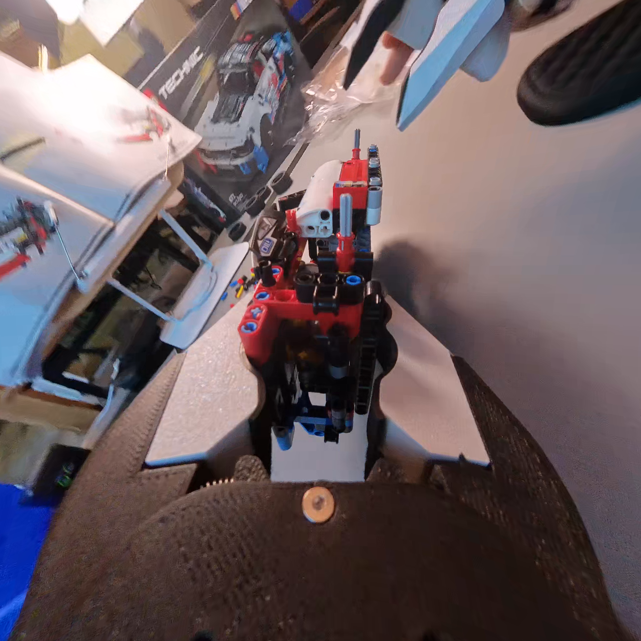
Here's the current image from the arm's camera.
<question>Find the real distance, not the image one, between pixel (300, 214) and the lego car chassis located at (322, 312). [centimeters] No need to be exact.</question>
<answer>They're about 7 cm apart.</answer>
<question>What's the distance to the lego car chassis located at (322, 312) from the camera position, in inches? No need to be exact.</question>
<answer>I'd say 4 in.</answer>
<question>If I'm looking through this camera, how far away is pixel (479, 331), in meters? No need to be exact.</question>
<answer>That's 0.18 m.</answer>
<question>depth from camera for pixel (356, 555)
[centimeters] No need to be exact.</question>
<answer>Around 4 cm.</answer>
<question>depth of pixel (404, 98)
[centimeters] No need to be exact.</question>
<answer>It's roughly 16 cm from the lens.</answer>
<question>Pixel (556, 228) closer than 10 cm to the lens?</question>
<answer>Nope</answer>
